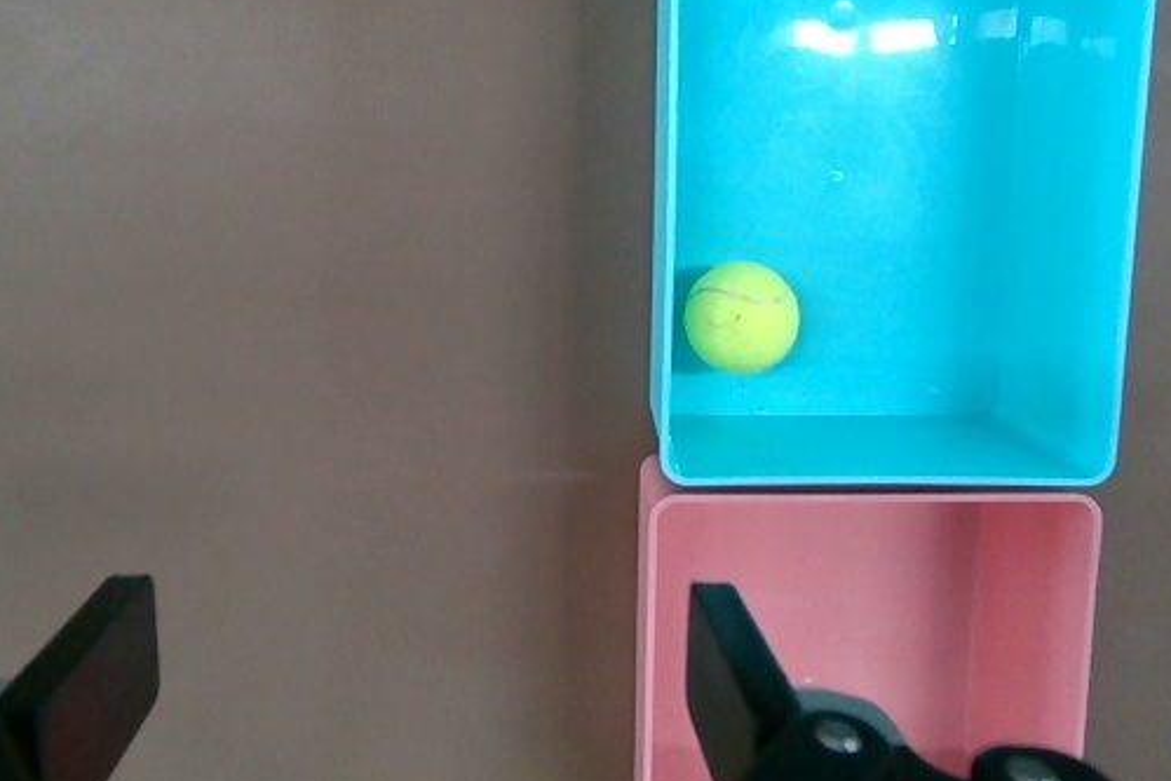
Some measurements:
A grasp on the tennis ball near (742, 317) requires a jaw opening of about 63 mm.
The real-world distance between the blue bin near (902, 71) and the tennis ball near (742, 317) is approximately 188 mm.
